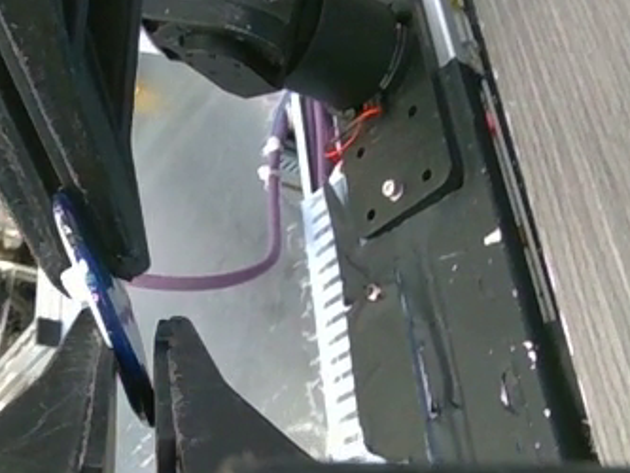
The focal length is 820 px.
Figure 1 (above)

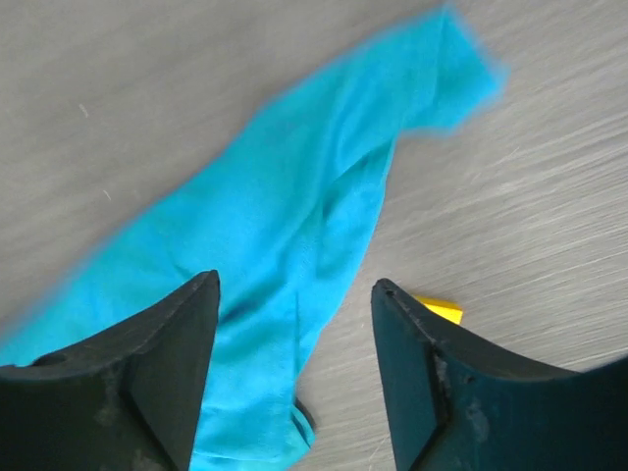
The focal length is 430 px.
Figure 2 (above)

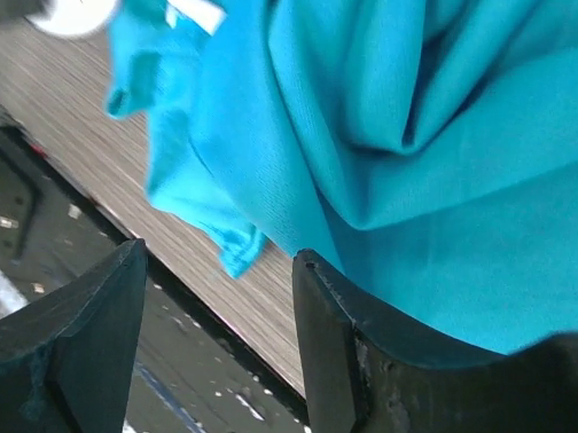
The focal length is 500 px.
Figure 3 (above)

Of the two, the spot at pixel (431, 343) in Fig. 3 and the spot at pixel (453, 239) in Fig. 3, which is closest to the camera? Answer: the spot at pixel (431, 343) in Fig. 3
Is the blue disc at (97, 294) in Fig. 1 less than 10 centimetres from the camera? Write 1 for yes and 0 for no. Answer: 0
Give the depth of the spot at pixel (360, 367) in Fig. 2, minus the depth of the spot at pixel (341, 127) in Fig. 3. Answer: 12.7 centimetres
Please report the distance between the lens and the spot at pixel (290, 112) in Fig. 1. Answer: 54.9 centimetres
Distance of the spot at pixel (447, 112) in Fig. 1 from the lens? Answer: 42.2 centimetres
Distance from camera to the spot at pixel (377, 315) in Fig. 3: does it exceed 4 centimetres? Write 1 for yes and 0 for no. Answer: 1
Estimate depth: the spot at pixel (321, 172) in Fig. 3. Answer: 17.4 centimetres
